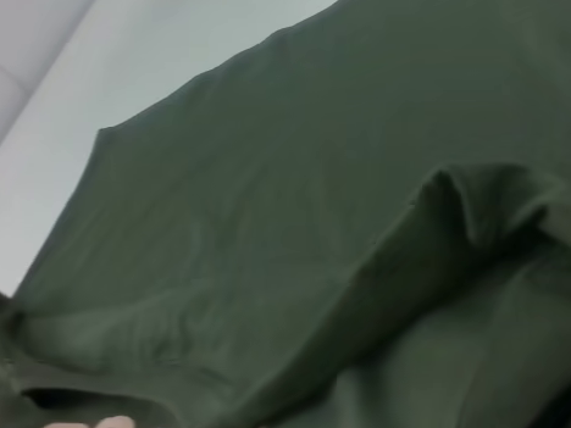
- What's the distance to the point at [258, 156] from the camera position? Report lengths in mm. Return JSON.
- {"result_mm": 481}
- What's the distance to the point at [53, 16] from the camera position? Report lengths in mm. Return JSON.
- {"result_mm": 1178}
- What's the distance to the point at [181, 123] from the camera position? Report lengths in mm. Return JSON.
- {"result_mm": 600}
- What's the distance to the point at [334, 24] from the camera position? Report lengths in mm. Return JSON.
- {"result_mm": 526}
